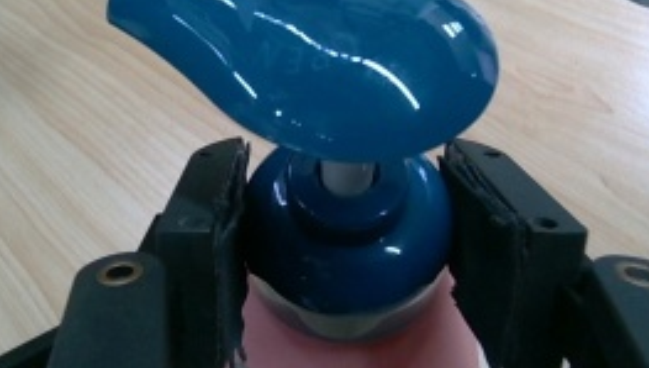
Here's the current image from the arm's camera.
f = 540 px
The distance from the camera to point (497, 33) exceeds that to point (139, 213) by 2.8 in.
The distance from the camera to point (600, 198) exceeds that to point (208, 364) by 8.5 in.
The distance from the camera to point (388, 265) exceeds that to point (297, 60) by 0.8 in.
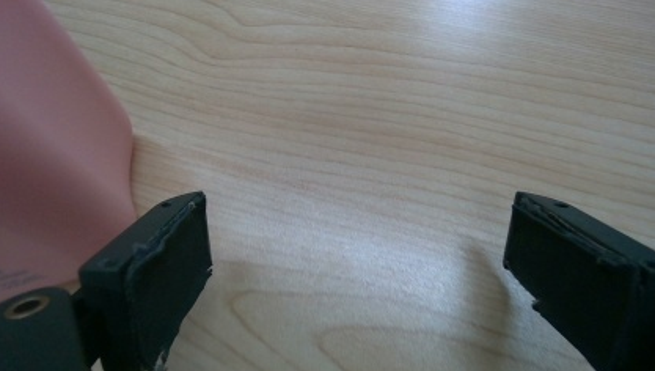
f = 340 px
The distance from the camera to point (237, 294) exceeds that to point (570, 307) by 1.4 in.
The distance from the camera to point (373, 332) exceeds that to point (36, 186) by 0.9 in.
